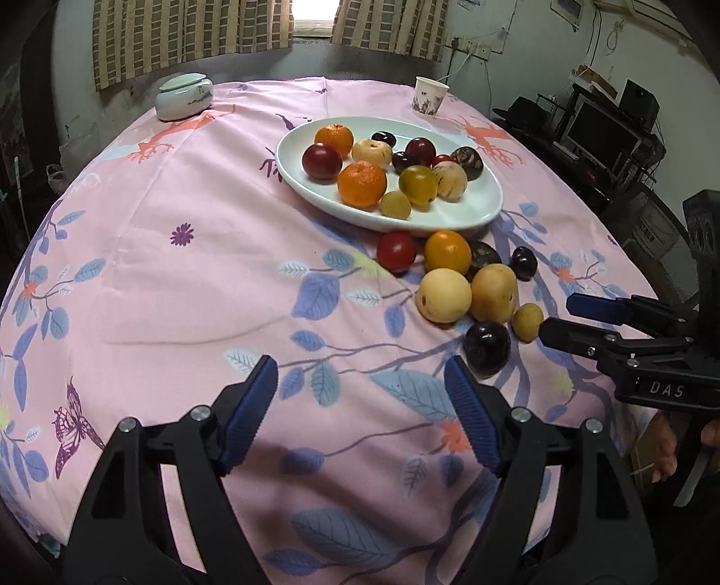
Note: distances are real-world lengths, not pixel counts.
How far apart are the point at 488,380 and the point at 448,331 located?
1.76 inches

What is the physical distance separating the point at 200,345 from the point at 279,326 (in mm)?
56

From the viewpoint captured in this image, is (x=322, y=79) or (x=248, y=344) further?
(x=322, y=79)

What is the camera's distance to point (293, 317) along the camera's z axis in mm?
177

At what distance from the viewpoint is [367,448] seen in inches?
4.99

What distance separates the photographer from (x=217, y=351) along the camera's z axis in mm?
154

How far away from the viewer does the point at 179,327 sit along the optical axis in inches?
6.23

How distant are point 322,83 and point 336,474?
2.457 ft

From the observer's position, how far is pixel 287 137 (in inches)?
10.84

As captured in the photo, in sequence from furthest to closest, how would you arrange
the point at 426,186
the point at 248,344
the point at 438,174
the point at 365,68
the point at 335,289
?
the point at 365,68 → the point at 438,174 → the point at 426,186 → the point at 335,289 → the point at 248,344

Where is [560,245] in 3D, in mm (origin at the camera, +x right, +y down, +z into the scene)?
(254, -52, 281)

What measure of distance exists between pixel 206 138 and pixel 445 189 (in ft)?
1.167

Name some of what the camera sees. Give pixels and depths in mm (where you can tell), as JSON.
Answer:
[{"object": "lidded ceramic jar", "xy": [183, 97], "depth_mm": 372}, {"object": "dark plum", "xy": [487, 349], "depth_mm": 158}, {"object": "paper cup", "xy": [429, 96], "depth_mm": 450}, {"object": "white plate", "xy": [473, 204], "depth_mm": 285}, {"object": "monitor", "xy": [599, 131]}]

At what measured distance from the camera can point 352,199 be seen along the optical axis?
0.777 feet

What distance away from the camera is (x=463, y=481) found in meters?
0.104

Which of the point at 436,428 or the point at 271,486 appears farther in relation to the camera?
the point at 436,428

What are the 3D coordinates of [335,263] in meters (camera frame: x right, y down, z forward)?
(-0.019, -0.018, 0.212)

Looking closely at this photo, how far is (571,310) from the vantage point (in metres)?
0.175
